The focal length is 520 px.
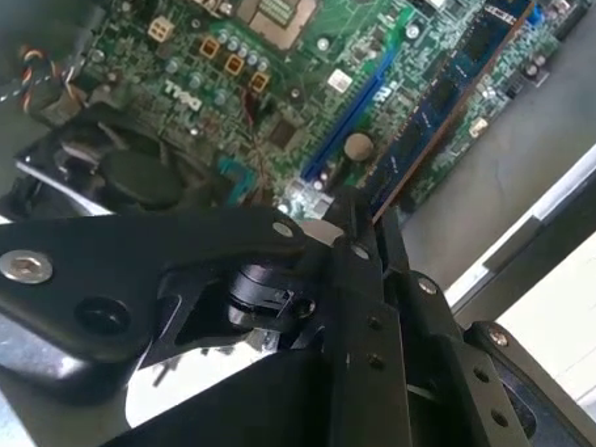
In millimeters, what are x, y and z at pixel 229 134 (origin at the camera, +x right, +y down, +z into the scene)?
(-47, -62, 370)

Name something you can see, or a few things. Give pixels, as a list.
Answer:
- ram (451, 93)

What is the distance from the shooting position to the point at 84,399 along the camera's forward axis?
7.2cm

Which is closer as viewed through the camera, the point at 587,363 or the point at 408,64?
the point at 408,64

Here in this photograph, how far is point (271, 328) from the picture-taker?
110mm

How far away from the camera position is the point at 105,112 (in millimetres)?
307

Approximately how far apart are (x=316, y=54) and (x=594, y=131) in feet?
0.577

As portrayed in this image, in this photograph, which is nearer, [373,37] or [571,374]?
[373,37]

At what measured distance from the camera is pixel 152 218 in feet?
0.311

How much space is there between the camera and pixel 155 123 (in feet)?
1.218

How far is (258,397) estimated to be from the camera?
7.6 centimetres

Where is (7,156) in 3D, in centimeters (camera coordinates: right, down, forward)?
(-14.3, -3.3, 26.8)

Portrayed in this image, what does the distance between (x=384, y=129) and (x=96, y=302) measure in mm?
304

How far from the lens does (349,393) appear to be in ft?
0.233

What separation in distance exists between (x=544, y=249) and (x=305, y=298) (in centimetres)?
14.6

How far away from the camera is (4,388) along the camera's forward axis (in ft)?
0.228

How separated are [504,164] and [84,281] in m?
0.279

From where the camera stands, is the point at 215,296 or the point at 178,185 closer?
the point at 215,296
